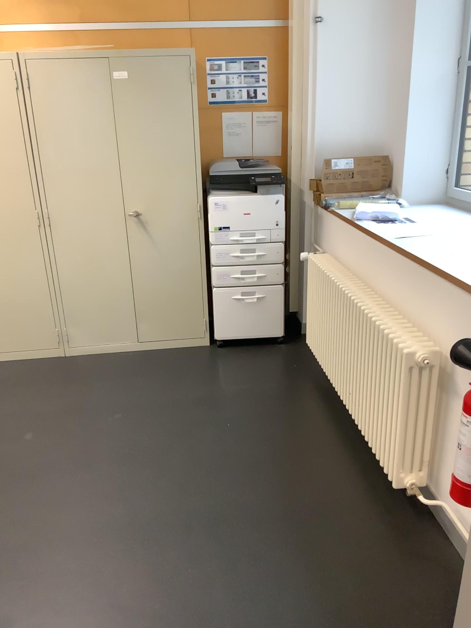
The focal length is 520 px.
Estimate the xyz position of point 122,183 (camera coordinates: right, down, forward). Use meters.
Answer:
(-0.70, -0.77, 3.27)

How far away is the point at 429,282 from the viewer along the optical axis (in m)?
2.01

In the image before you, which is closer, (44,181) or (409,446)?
(409,446)

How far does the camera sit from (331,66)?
3.30 metres

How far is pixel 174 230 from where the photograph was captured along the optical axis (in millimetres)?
3406

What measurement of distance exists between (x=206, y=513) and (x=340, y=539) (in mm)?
540

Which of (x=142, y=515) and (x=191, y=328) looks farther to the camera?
(x=191, y=328)

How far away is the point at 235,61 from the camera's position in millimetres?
3572

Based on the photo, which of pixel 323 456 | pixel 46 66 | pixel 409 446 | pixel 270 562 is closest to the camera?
pixel 270 562

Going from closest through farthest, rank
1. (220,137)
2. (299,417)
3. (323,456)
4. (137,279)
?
(323,456) < (299,417) < (137,279) < (220,137)

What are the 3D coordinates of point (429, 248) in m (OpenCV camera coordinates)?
(0.84, -0.26, 2.25)

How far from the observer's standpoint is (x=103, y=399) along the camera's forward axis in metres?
3.02

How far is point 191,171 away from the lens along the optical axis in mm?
3316

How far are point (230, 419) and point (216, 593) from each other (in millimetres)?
1099

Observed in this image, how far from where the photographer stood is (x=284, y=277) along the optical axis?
11.7ft

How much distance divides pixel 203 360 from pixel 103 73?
1863 mm

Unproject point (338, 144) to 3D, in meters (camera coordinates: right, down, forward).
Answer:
(0.69, -1.08, 3.47)

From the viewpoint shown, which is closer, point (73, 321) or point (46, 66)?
point (46, 66)

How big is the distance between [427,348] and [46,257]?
8.06ft

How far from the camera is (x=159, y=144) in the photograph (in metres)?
3.20

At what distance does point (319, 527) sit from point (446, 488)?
0.52 meters

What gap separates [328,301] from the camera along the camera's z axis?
112 inches

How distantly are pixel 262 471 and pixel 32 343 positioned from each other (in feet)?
6.52
